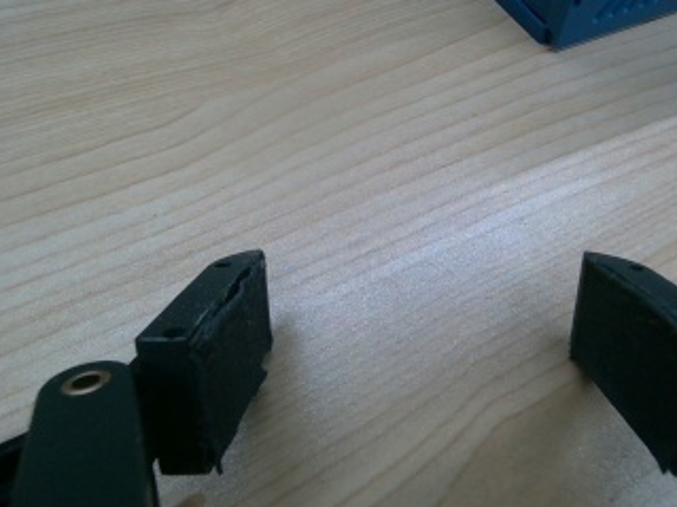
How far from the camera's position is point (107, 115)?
0.15 metres

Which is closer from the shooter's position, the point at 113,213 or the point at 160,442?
the point at 160,442

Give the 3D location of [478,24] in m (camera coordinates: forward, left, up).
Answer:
(0.160, -0.050, 0.082)

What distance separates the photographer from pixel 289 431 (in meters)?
0.10

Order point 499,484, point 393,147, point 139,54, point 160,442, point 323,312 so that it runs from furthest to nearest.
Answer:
1. point 139,54
2. point 393,147
3. point 323,312
4. point 499,484
5. point 160,442

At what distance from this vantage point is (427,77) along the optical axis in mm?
148

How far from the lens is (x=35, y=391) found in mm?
106

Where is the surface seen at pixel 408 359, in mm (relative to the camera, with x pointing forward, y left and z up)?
(103, -16, -24)

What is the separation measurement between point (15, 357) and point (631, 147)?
16.9cm

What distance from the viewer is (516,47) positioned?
153mm

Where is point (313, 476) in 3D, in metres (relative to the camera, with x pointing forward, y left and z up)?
(0.093, 0.005, -0.045)

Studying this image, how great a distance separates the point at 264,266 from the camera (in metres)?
0.09

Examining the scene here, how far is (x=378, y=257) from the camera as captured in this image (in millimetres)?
116

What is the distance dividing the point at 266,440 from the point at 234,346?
3.1 centimetres

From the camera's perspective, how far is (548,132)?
5.23 inches

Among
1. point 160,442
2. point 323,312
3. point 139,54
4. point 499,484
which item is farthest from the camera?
point 139,54

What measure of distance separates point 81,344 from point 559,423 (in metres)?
0.11

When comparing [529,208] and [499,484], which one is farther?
[529,208]

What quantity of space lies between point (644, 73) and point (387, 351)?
0.416ft

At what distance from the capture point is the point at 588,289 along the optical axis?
8.1 cm

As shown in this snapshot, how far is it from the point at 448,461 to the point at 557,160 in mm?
88

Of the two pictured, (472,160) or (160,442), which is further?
(472,160)

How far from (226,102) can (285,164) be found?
0.03 meters
